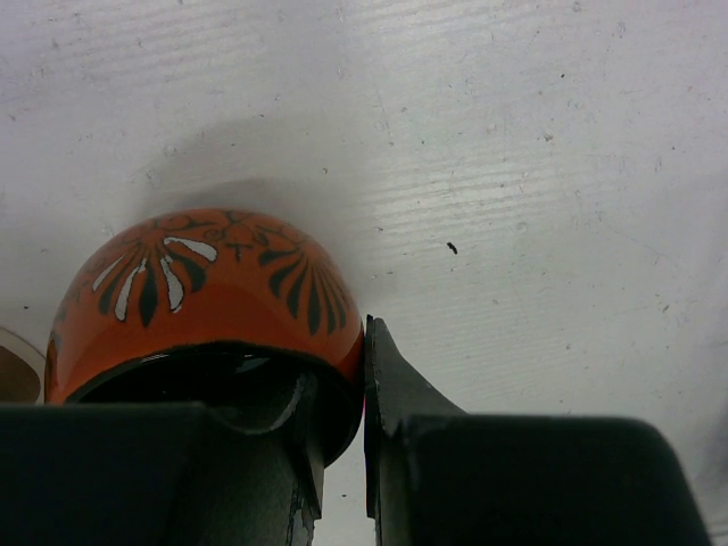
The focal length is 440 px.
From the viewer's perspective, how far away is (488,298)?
0.573 ft

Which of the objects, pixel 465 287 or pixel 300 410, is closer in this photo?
pixel 300 410

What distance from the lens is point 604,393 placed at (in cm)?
20.6

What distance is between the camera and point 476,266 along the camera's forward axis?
0.550ft

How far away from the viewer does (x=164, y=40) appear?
123 mm

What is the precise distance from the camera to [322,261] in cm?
12.2

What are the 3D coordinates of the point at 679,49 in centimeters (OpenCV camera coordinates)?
(9.9, -7.3, 14.1)

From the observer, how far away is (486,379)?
19.3 cm

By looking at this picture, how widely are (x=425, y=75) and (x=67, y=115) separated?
0.352ft

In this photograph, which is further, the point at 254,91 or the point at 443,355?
the point at 443,355

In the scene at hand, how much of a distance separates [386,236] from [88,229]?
99 mm

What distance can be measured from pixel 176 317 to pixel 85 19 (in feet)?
0.294

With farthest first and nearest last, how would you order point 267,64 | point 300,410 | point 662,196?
point 662,196 → point 267,64 → point 300,410

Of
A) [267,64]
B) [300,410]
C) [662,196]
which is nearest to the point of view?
[300,410]

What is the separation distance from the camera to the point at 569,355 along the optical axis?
7.60 inches

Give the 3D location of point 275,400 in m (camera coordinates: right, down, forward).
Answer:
(-0.019, 0.024, 0.087)

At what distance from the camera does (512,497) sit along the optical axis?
34 millimetres

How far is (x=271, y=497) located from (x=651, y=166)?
0.543 feet

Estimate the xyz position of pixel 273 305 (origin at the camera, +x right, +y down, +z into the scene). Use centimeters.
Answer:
(-2.2, 0.6, 10.0)

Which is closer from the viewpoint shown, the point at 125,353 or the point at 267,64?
the point at 125,353

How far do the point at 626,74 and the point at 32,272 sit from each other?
0.208 meters

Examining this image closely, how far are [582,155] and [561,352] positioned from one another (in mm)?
85

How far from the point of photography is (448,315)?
0.176 m
